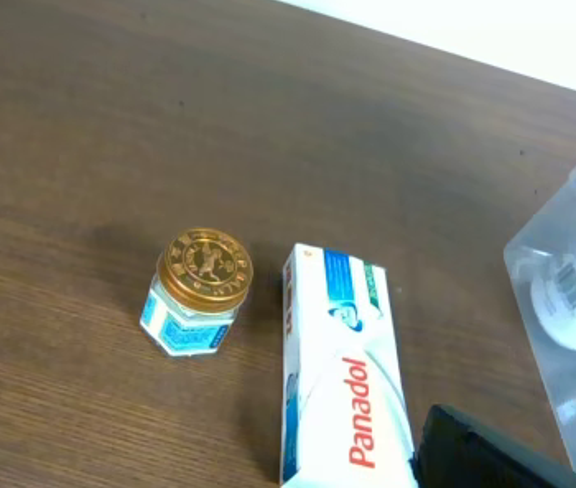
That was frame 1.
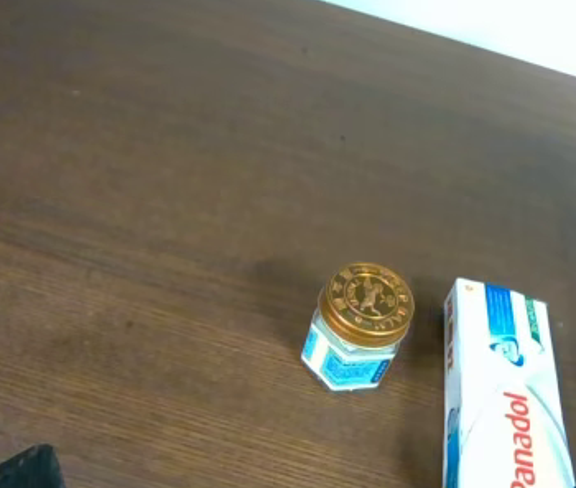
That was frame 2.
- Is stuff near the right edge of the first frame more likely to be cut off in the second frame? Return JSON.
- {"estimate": "yes"}
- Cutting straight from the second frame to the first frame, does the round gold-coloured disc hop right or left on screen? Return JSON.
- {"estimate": "left"}
